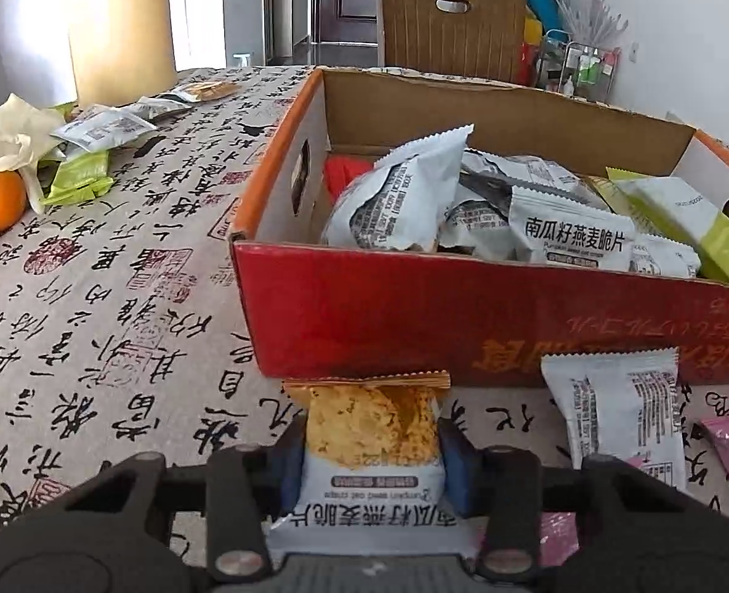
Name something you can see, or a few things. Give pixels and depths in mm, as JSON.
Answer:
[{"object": "oat pack", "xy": [374, 448], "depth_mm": 123}, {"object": "worktop", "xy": [72, 300], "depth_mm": 221}, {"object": "white pack", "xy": [617, 417], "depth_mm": 149}, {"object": "white glove", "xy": [4, 140], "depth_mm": 269}, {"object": "tall yellow jug", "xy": [121, 4], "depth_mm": 399}, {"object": "red box", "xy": [503, 331], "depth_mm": 161}]

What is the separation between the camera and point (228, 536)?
6.4 cm

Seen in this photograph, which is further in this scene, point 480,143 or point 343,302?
point 480,143

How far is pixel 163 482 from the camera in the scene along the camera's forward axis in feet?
0.27

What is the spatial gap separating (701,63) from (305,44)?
378.6 cm

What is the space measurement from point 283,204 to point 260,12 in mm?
3333

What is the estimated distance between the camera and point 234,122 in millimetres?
406

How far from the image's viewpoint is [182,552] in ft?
0.43

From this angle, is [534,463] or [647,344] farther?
[647,344]

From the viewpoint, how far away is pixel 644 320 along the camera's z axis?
153mm

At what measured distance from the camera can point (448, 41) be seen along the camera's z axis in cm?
99.8

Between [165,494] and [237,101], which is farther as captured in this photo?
[237,101]

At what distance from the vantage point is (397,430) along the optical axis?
0.13 m

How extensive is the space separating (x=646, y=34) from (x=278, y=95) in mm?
1705

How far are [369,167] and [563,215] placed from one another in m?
0.10

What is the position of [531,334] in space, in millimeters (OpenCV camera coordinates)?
(61, 14, 161)

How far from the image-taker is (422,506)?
0.371ft

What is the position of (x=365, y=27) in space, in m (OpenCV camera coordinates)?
(-0.005, -2.686, 4.042)
